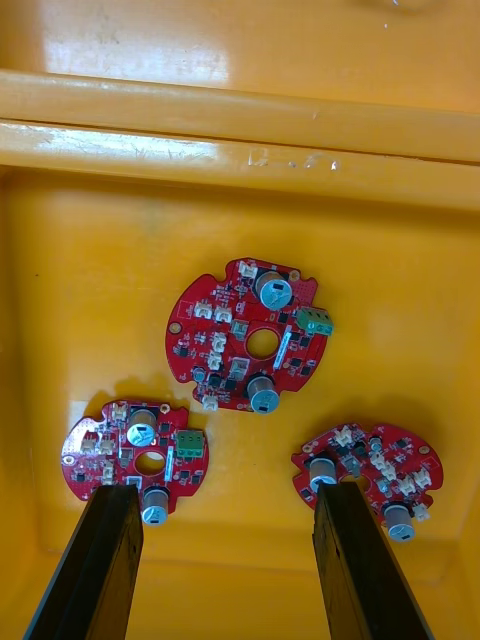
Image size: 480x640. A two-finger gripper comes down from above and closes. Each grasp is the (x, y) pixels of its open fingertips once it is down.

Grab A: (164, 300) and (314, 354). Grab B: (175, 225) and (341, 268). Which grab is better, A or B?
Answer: A

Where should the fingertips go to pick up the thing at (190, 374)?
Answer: [[147, 368], [293, 402]]

